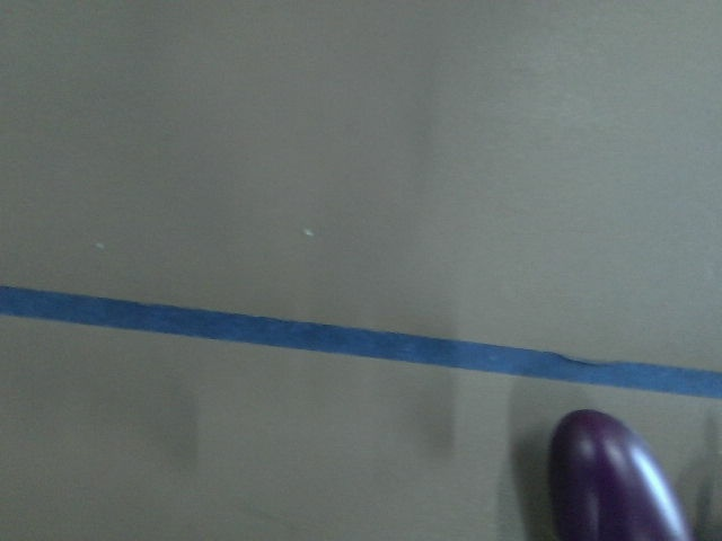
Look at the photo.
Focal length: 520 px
Between the surface at (332, 321) and the surface at (364, 26), how far is it? Answer in centimeters.
Answer:
10.1 centimetres.
the camera and the surface at (135, 342) more than 10 centimetres apart?
Answer:
Yep.
How much distance lies between the surface at (454, 312) and the surface at (361, 409), point to point? Answer in centimeters.
Answer:
4.6 centimetres.
I want to know how far the surface at (156, 36) is from the camera. Answer in centimeters.
Answer:
17.6 centimetres.
